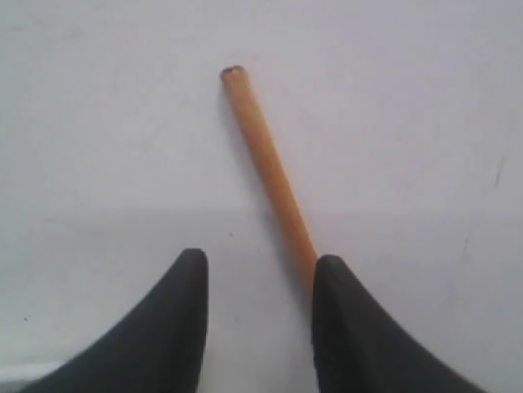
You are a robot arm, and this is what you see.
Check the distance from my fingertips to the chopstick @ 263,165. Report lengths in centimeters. Approximately 4.2 centimeters.
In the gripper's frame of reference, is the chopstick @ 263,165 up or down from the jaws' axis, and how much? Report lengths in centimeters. Up by 2.8 centimeters.
